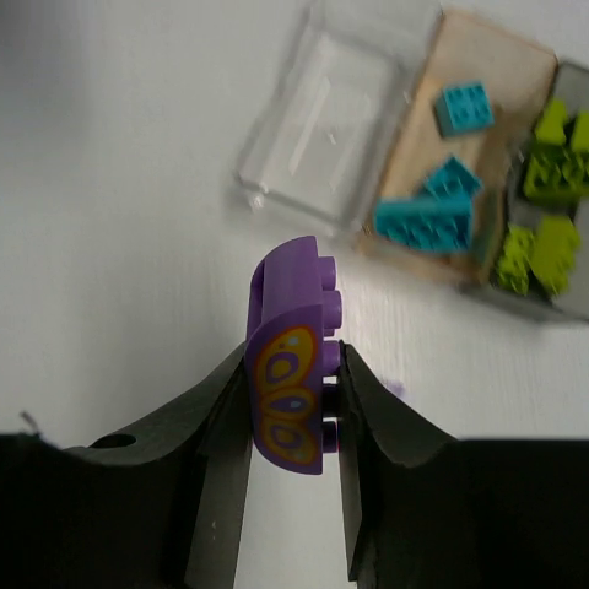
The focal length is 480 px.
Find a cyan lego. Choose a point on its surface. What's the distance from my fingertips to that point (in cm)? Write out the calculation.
Where the fingertips would meet: at (297, 355), depth ≈ 14.9 cm
Cyan lego: at (463, 111), depth ≈ 34.0 cm
Ahead = object depth - fingertip depth = 34.0 - 14.9 = 19.1 cm
Right of the fingertips ≈ 11.0 cm
Down from the fingertips ≈ -15.2 cm
Straight-line distance = sqrt(ahead^2 + right^2 + down^2) = sqrt(19.1^2 + 11.0^2 + (-15.2)^2) = 26.8 cm
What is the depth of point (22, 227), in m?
0.328
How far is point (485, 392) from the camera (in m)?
0.348
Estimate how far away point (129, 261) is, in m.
0.333
